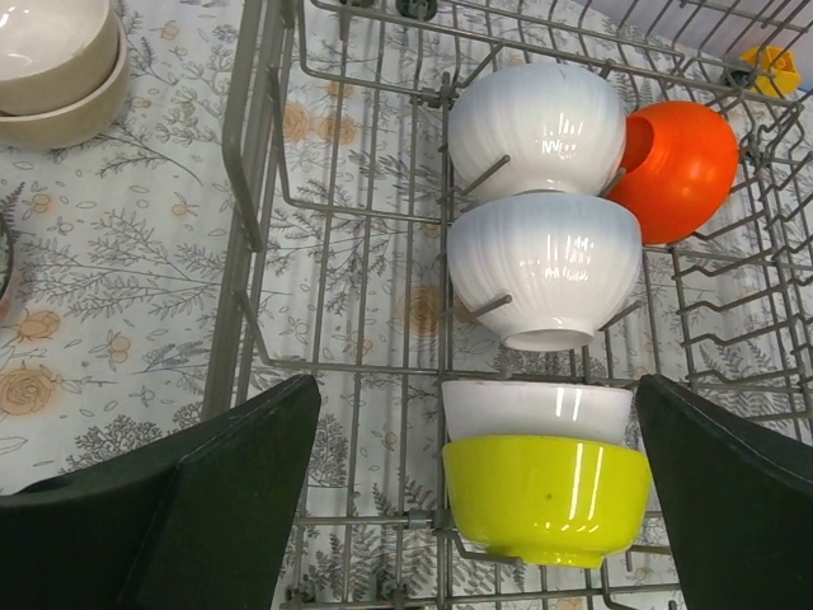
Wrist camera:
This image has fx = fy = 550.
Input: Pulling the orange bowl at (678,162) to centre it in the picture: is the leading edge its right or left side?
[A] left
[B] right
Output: [A]
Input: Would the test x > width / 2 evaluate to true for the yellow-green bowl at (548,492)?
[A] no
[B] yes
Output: [B]
